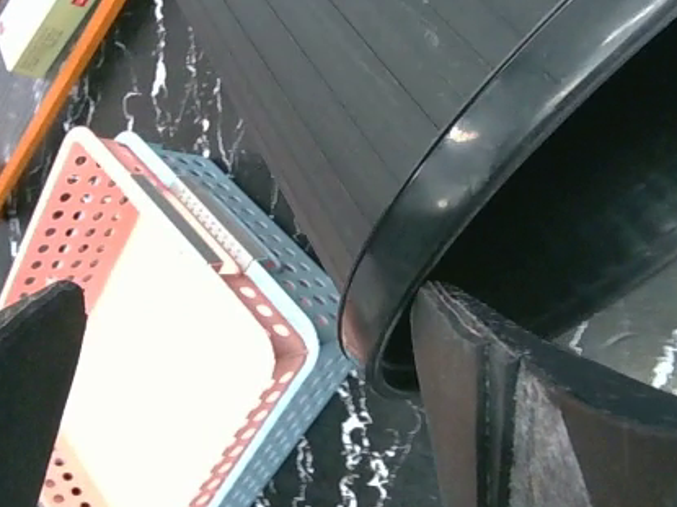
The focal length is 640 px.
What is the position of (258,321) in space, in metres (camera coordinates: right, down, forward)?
(-0.039, 0.033, 0.309)

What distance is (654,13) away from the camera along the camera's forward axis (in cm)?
10.8

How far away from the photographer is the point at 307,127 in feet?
0.554

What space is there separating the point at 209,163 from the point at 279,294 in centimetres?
16.9

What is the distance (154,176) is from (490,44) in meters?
0.300

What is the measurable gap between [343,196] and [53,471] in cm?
46.5

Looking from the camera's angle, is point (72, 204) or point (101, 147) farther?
point (72, 204)

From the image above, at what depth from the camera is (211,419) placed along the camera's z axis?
1.491 ft

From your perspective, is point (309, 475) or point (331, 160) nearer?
point (331, 160)

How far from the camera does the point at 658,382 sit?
1.068 feet

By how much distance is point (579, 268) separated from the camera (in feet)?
0.955

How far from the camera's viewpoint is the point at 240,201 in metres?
0.438

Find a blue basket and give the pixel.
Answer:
(281, 379)

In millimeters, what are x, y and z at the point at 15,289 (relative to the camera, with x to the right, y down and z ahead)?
(-230, 26, 439)

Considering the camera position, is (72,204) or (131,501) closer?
(72,204)

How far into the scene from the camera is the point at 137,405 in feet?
1.629

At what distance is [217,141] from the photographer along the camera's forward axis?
1.560 feet

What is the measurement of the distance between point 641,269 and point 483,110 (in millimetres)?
197
